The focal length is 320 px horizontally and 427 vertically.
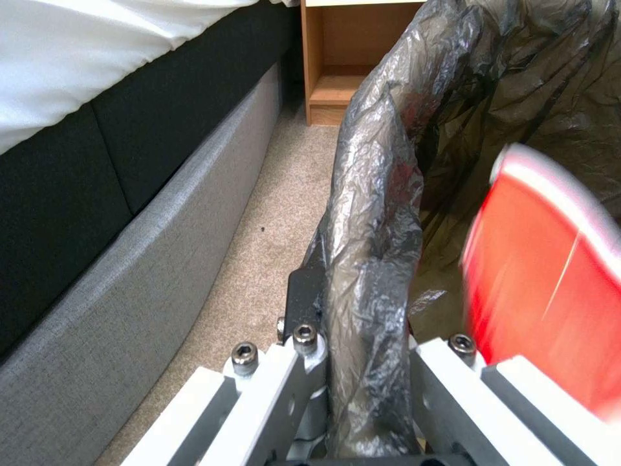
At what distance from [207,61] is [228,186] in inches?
7.11

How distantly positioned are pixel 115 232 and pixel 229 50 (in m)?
0.369

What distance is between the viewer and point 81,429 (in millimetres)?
398

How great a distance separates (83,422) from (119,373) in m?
0.056

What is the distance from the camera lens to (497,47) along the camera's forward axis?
0.169 m

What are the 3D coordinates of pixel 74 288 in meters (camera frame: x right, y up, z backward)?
(-0.278, -0.047, -0.369)

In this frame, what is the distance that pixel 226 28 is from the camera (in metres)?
0.612

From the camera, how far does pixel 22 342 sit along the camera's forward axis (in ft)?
1.070

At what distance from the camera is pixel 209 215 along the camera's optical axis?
1.894 ft

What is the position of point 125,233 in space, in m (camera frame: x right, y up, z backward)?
(-0.251, 0.002, -0.427)

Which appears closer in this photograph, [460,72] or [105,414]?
[460,72]

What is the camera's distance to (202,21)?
0.525 metres

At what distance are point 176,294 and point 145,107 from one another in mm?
218

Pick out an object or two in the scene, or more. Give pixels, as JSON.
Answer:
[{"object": "crinkled liner", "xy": [372, 259]}]

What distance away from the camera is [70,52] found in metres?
0.319

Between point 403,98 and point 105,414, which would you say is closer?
point 403,98

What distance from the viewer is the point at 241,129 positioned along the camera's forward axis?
70.7 centimetres

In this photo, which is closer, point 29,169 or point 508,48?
point 508,48
